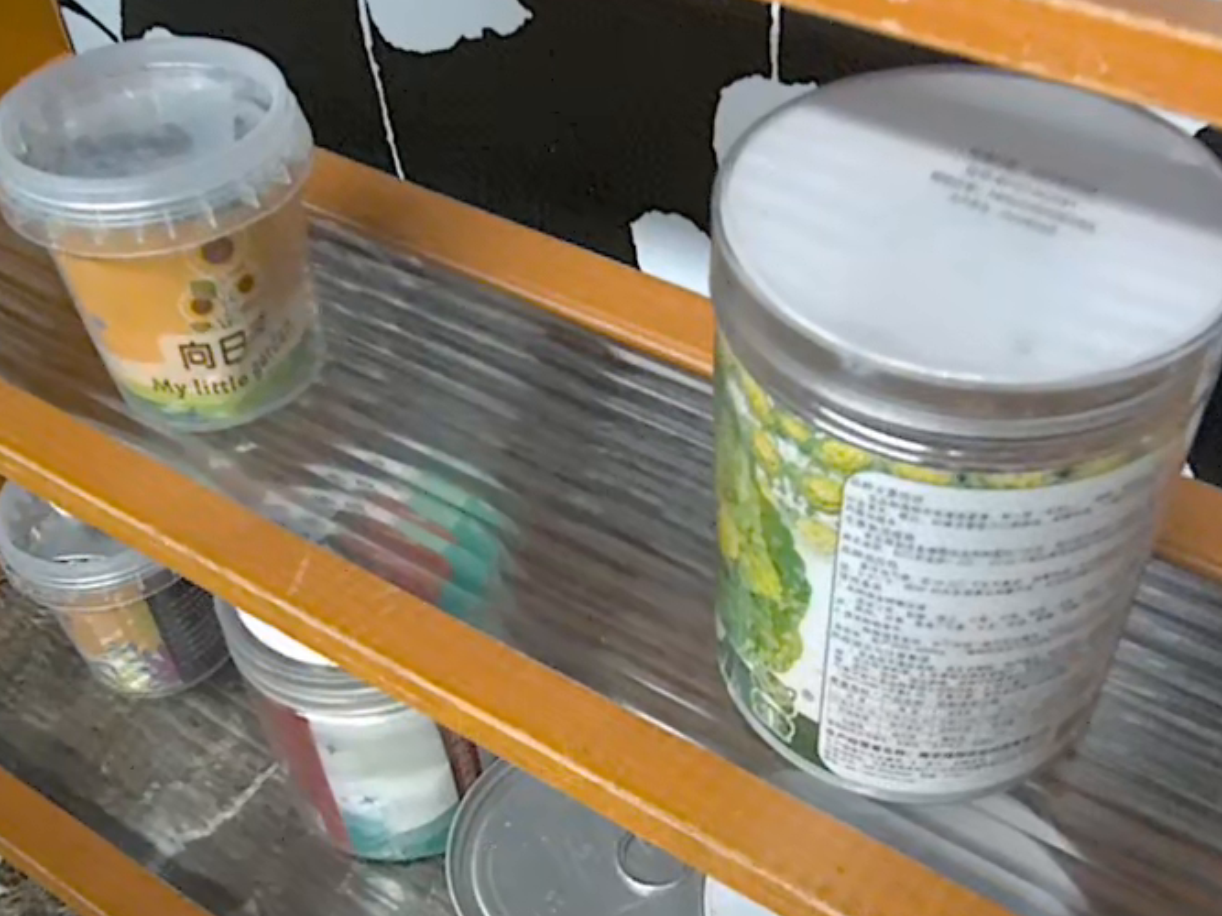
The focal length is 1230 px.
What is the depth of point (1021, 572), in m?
0.20
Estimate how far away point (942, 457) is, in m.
0.18
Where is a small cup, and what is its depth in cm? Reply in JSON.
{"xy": [138, 618], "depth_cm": 40.4}
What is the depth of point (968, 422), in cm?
17.5
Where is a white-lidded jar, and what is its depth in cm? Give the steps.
Position in the image: (981, 266)
Opposite edges: (718, 346), (1160, 510)
Size in pixels = √((1160 − 718)² + (510 − 346)²) = 471 px
True size ≈ 7.4 cm
Depth = focal length × true size ÷ size in pixels = 1230 × 7.4 ÷ 471 = 19.3 cm
